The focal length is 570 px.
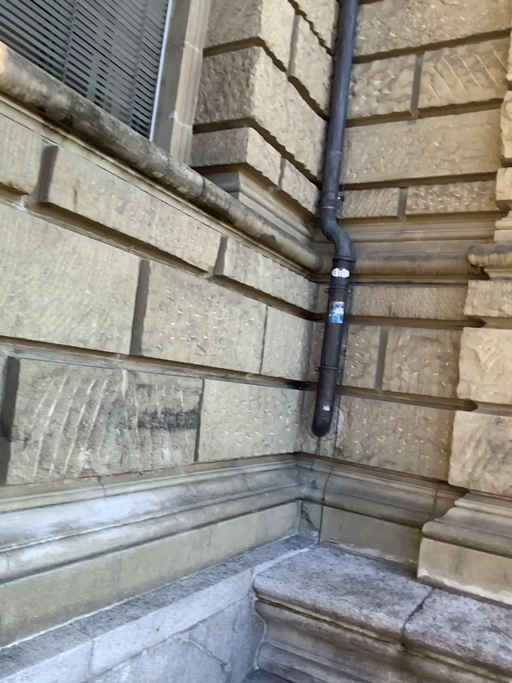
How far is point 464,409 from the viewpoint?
3479 millimetres

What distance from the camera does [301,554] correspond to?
3452mm

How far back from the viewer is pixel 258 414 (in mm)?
3504

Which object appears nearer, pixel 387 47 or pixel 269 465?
pixel 269 465

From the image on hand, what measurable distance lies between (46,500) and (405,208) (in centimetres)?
304

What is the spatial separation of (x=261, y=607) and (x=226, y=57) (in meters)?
3.29

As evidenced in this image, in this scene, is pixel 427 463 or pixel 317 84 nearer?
pixel 427 463

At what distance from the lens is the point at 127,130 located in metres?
2.32

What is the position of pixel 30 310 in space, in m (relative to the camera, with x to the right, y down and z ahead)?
(-0.80, -0.11, 2.01)

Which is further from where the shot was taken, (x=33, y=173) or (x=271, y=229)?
(x=271, y=229)

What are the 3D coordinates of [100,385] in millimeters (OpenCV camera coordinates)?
(-633, 177, 2306)

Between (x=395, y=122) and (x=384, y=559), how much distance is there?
304 cm

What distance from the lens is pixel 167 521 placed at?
264 cm

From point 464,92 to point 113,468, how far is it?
3.41 meters

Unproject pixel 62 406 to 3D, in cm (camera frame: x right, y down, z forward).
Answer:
(-73, 25, 215)

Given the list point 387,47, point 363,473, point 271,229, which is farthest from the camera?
point 387,47

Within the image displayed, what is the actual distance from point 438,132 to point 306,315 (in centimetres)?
158

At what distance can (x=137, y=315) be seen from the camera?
252cm

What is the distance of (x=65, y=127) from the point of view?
7.05 ft

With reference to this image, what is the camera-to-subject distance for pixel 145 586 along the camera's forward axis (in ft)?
8.22

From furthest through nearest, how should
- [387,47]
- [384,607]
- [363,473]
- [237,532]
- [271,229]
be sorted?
[387,47] → [363,473] → [271,229] → [237,532] → [384,607]

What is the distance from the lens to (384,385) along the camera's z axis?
3.88 m

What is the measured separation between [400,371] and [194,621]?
6.74 feet
